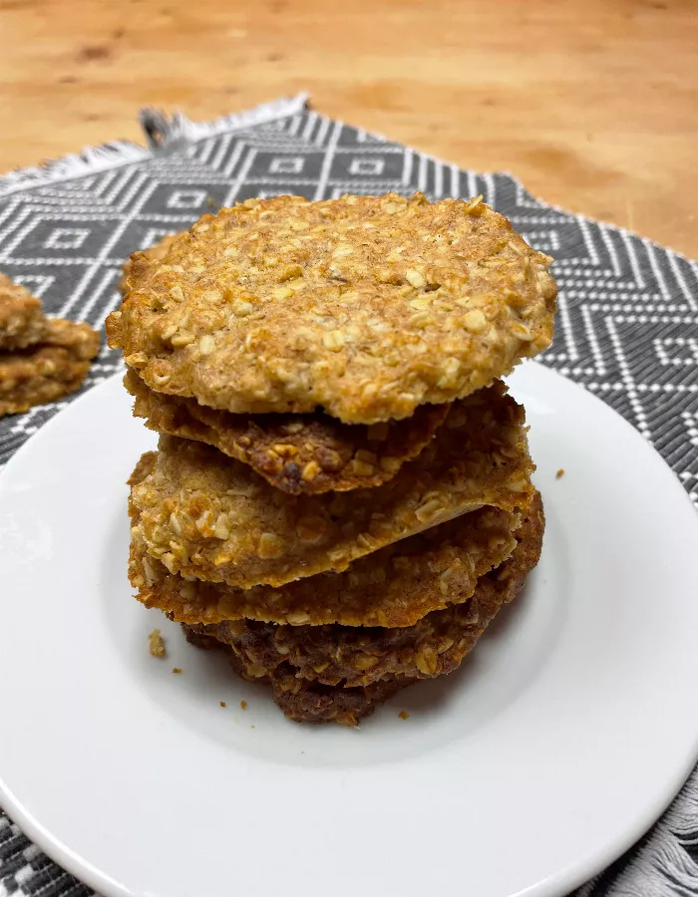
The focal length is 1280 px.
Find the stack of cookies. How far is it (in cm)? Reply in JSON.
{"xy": [334, 437], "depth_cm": 22.7}
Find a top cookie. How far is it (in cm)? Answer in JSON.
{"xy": [338, 305], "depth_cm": 23.9}
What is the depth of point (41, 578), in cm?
27.6
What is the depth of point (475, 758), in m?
0.246
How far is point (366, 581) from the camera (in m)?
0.247
